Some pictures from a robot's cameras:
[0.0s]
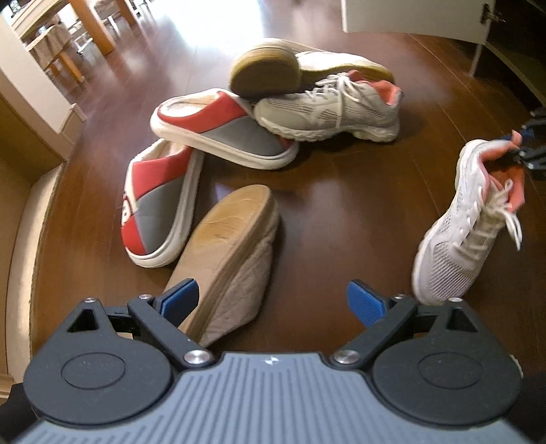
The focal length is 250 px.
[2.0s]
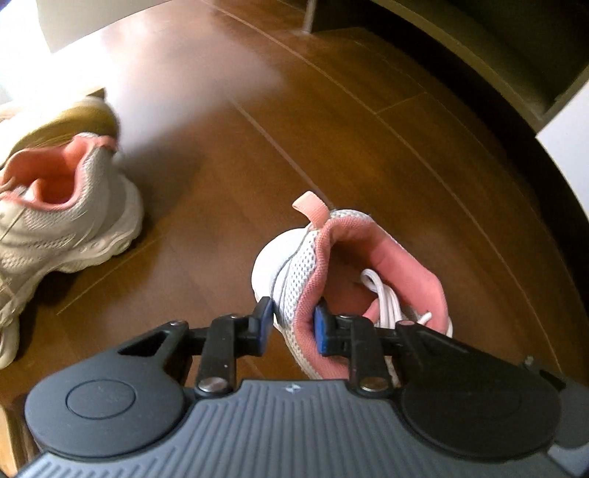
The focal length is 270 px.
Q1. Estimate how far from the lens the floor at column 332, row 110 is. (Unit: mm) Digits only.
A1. 297

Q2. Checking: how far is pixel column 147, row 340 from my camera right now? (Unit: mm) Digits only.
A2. 80

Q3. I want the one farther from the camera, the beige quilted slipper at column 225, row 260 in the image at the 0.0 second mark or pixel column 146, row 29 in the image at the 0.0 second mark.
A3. pixel column 146, row 29 in the image at the 0.0 second mark

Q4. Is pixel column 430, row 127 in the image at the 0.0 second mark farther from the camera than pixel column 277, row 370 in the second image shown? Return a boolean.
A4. true

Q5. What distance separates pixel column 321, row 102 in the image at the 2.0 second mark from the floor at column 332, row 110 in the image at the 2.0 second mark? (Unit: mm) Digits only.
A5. 19

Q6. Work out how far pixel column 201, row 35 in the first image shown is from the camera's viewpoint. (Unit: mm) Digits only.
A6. 762

